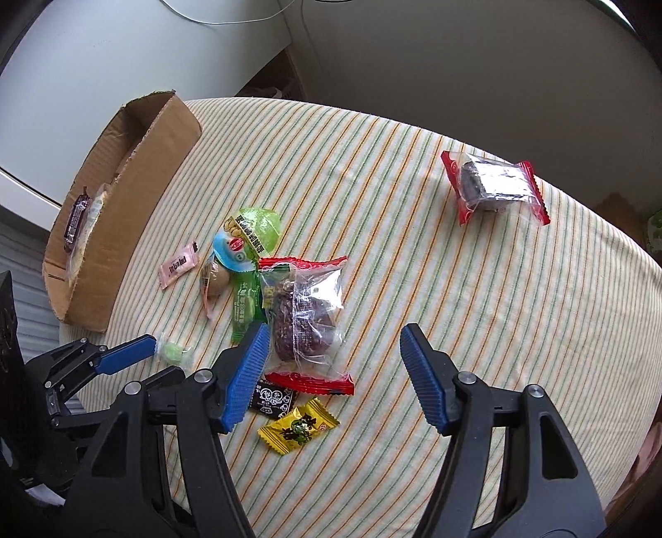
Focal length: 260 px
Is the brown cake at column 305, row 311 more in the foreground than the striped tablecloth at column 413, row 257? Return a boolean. True
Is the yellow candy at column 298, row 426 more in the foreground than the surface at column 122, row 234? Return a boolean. True
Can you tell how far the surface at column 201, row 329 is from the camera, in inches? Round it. The camera is 7 in from the surface at column 201, row 329.
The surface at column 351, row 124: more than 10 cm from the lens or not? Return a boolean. True
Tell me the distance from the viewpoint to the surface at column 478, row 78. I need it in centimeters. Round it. That's 36 cm.
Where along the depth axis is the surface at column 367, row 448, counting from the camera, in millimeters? Its depth is about 128 mm.
